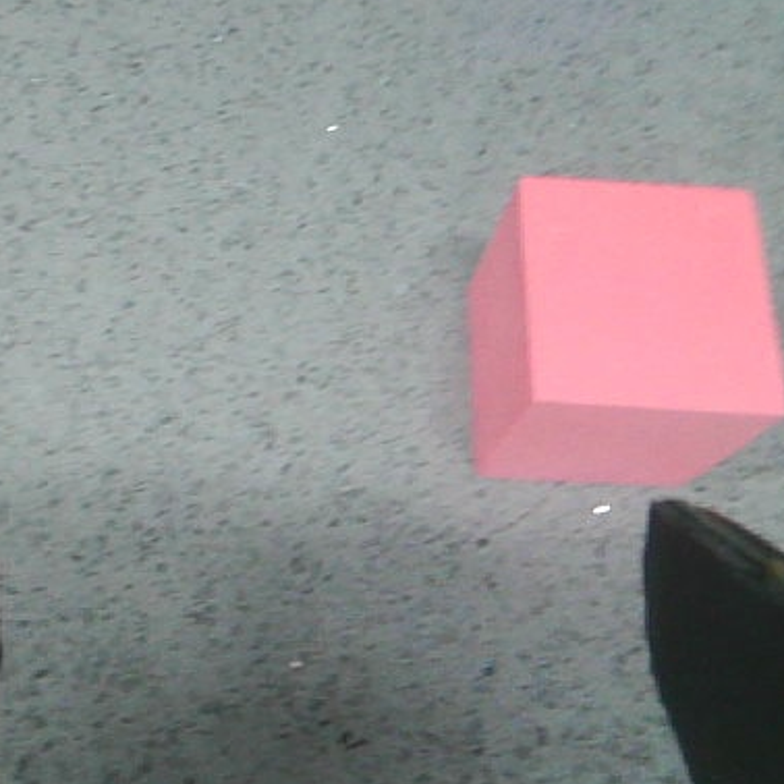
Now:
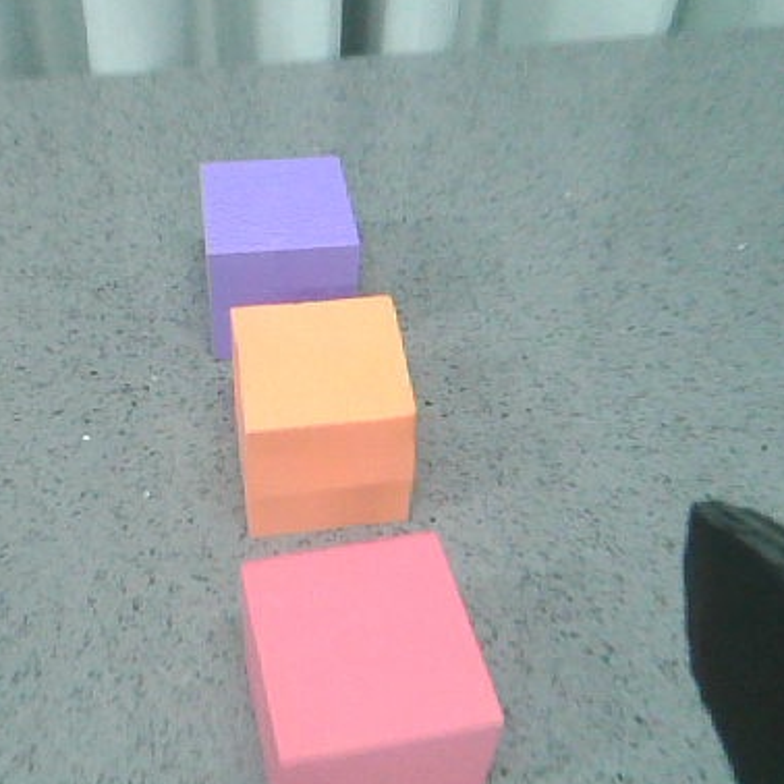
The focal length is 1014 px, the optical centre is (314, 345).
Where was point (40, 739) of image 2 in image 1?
[244, 310]
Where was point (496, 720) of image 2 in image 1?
[780, 414]
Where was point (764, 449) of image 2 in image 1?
out of view
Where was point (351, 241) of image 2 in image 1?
out of view
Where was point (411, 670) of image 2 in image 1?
[694, 340]
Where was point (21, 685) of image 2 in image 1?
[230, 253]
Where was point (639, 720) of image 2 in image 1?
out of view
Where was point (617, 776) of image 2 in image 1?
out of view
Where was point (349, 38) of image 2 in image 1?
out of view
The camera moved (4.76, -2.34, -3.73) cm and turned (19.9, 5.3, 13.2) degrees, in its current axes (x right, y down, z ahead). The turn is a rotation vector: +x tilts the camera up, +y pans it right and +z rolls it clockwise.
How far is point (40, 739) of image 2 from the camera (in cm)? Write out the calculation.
Match in image 1: (244, 310)
Lens distortion: small
With the camera's turn undone = (244, 310) rotated by (-19.9, -5.3, -13.2) degrees = (178, 702)
Parallax in x = 178 - 40 = 138 px
Pixels from centre = 178 - 314 = -136 px
Depth = (focal length * move right - pixels from centre * move ahead) / parallax = (1014 * 4.76 - (-136) * (-3.73)) / 138 = (4826.64 - 507.28) / 138 = 4319.36 / 138 = 31.3 cm
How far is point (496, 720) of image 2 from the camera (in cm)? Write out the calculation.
Match in image 1: (780, 414)
Lens distortion: small
With the camera's turn undone = (780, 414) rotated by (-19.9, -5.3, -13.2) degrees = (743, 672)
Parallax in x = 743 - 496 = 247 px
Pixels from centre = 743 - 314 = 429 px
Depth = (focal length * move right - pixels from centre * move ahead) / parallax = (1014 * 4.76 - 429 * (-3.73)) / 247 = (4826.64 - (-1600.17)) / 247 = 6426.81 / 247 = 26.0 cm
